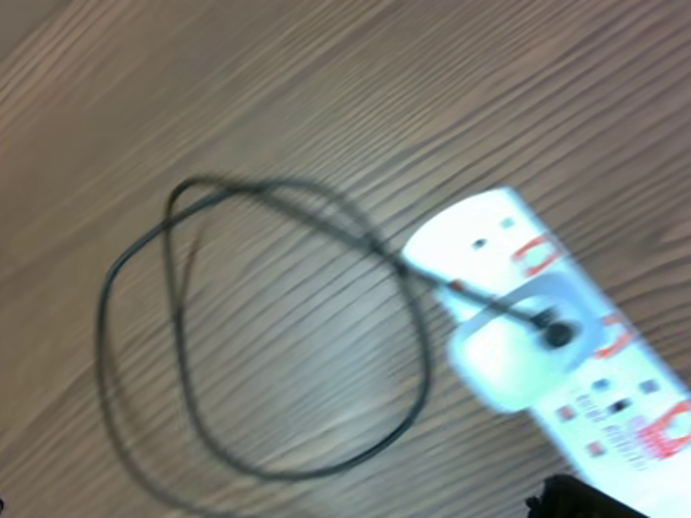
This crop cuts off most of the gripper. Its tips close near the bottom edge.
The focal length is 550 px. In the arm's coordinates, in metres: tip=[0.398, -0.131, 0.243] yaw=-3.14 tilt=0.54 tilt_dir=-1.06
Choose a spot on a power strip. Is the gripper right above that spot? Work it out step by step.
Power strip: pixel (634, 429)
Spot straight below the gripper: (392, 372)
Gap right in the image ≈ 0.122 m
Gap up in the image ≈ -0.022 m
Image right, in the arm's axes = (cos(yaw), sin(yaw)) = (cos(-3.14), sin(-3.14)) = (-1.000, -0.002)
Image up, in the arm's axes = (-sin(yaw), cos(yaw)) = (0.002, -1.000)
Move = gap right · image right + gap up · image up = 0.122 · (-1.000, -0.002) + (-0.022) · (0.002, -1.000) = (-0.122, 0.022) m
Target = tip + move = (0.398, -0.131) + (-0.122, 0.022) = (0.276, -0.109) m
Length of the move = √((-0.122)² + 0.022²) = 0.124 m
Lined up (within 0.02 m)? 0.124 ≥ 0.02, so no
